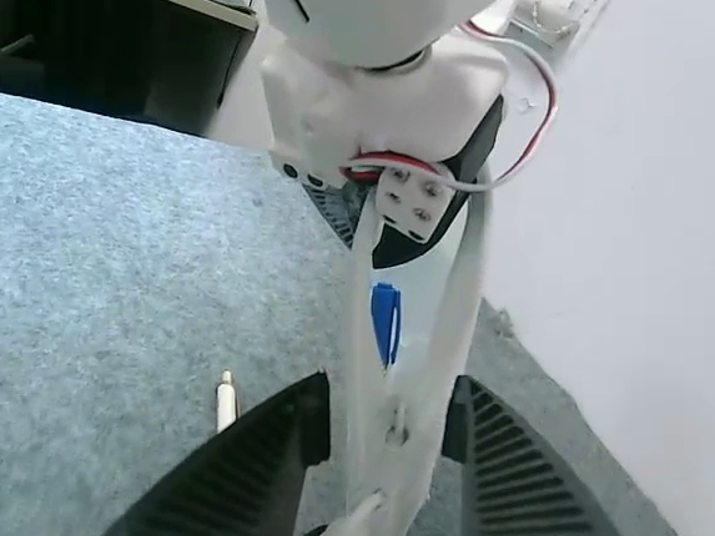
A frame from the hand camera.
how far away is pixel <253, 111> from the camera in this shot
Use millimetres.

~1050 millimetres.

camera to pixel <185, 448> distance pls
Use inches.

~12.1 inches.

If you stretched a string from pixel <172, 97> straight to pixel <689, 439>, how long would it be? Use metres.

~1.107 metres.

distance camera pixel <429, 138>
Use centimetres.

~15.8 centimetres.

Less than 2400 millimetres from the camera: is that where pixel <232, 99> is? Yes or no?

Yes.

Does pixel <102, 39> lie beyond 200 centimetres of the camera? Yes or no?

No.

